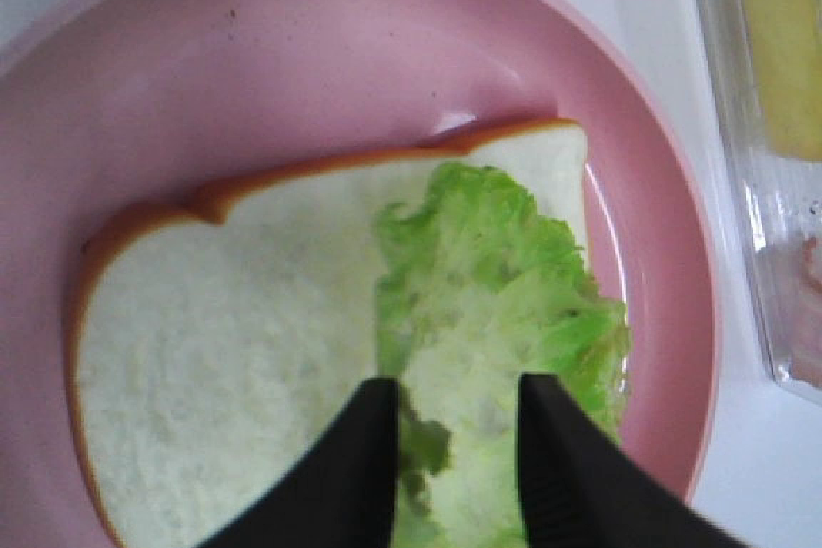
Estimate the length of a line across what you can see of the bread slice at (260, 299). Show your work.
Real span ≈ 11.6 cm
Endpoints: (77, 441), (477, 133)
Span in pixels = √((477 − 77)² + (441 − 133)²) = 505 px
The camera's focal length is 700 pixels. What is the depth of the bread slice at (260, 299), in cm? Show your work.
Distance = focal length × real span ÷ span in pixels = 700 × 11.6 ÷ 505 = 16.1 cm
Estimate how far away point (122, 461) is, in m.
0.145
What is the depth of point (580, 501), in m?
0.080
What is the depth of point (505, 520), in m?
0.188
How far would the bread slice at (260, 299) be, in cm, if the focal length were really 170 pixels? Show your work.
Distance = focal length × real span ÷ span in pixels = 170 × 11.6 ÷ 505 = 3.9 cm
